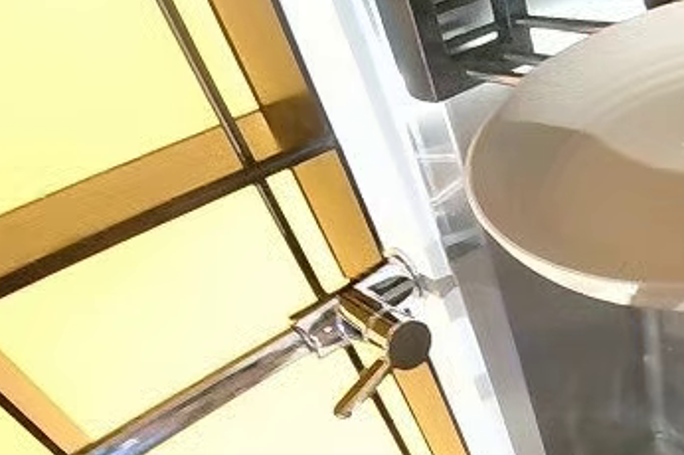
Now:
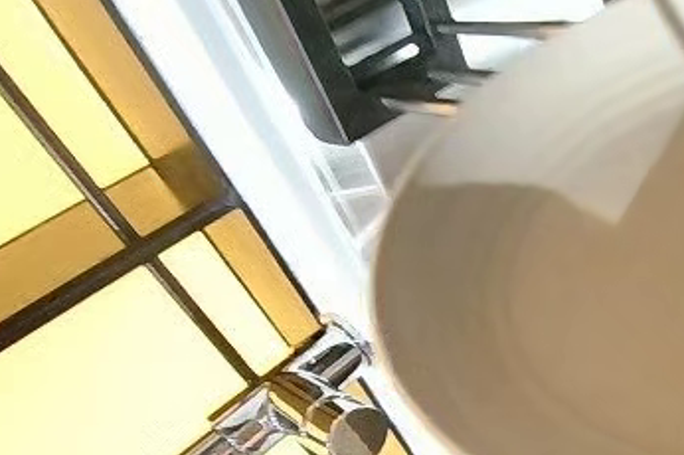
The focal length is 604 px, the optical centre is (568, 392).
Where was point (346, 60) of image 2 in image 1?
[444, 35]
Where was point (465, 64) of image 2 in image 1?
[532, 50]
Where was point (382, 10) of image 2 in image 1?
[475, 3]
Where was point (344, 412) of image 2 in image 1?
[400, 322]
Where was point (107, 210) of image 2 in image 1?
[235, 136]
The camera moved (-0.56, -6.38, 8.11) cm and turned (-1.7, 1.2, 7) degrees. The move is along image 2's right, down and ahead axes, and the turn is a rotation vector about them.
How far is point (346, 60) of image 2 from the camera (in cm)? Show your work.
In image 1: (444, 35)
Lens distortion: small
Without the rotation = (444, 35) rotated by (1.7, -1.2, -7) degrees = (384, 28)
Parallax in x = 384 - 346 = 38 px
Pixels from centre = 384 - 568 = -184 px
Depth = (focal length · move right - pixels from centre · move ahead) / parallax = (604 · (-0.56) - (-184) · 8.11) / 38 = (-338.24 - (-1492.24)) / 38 = 1154 / 38 = 30.4 cm
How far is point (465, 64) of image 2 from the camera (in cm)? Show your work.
In image 1: (532, 50)
Lens distortion: small
Without the rotation = (532, 50) rotated by (1.7, -1.2, -7) degrees = (475, 33)
Parallax in y = 33 - 64 = -31 px
Pixels from centre = 33 - 392 = -359 px
Depth = (focal length · move down - pixels from centre · move ahead) / parallax = (604 · (-6.38) - (-359) · 8.11) / (-31) = (-3853.52 - (-2911.49)) / (-31) = -942.03 / (-31) = 30.4 cm
